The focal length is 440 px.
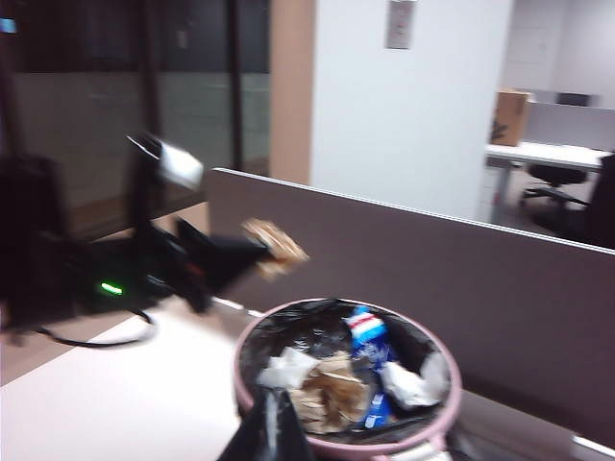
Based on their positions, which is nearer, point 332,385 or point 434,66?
point 332,385

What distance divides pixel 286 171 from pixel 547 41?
10.841 ft

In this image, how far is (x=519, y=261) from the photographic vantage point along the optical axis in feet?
2.218

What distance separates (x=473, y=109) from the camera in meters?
2.272

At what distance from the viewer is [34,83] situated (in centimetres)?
275.9

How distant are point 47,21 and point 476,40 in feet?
8.543

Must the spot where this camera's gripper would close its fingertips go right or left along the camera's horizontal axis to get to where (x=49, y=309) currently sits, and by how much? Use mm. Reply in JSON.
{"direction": "left", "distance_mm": 165}

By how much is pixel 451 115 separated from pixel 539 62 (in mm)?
2720

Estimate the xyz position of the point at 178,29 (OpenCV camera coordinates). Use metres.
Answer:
(-1.133, -1.682, 3.696)

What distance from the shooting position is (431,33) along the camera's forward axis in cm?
208.2

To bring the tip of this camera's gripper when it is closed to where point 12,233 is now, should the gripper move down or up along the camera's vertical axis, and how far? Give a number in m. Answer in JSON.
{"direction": "up", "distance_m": 0.034}

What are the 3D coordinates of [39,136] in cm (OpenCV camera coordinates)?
(-176.0, -59.5, 282.9)

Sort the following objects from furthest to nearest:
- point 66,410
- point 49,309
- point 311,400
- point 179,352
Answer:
point 179,352 > point 66,410 > point 311,400 > point 49,309

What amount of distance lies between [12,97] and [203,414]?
2739 mm

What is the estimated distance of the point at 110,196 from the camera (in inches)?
134.16

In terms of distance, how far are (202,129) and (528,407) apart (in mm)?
3880

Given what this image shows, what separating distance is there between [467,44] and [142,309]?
223.6 centimetres

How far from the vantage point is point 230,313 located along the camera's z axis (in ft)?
3.440

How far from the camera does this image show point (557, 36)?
412.9 cm

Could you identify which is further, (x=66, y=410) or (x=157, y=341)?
(x=157, y=341)

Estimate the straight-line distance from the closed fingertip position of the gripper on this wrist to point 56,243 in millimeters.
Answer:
257

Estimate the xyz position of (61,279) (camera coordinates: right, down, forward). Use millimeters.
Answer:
(-170, 34, 296)

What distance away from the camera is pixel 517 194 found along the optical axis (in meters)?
4.253

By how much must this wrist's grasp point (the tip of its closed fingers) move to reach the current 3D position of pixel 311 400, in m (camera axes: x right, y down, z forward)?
(0.008, 0.119, 0.303)

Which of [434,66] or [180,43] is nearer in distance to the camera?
[434,66]

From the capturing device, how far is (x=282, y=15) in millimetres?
2246

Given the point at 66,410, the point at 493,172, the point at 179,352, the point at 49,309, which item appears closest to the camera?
the point at 49,309
